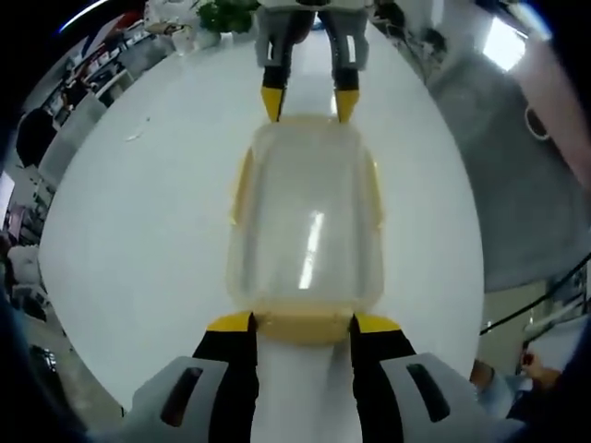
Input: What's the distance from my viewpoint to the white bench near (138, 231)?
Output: Around 7.1 inches
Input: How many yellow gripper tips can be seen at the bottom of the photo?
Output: There are two yellow tips at the bottom.
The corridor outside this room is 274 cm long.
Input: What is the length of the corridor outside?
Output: 274 cm.
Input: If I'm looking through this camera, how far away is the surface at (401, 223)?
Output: Around 7.0 inches
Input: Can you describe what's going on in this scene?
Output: Two grippers with yellow tips face each other across a white table, at opposite ends of a translucent plastic container. Around the table is a cluttered indoor room, with some green foliage at the far end and a person's hand partly visible at the lower right.
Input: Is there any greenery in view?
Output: Yes, there is some green foliage near the top of the photo.
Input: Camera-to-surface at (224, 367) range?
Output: Around 2.2 inches
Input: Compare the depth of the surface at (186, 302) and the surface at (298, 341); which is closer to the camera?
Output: The surface at (298, 341)
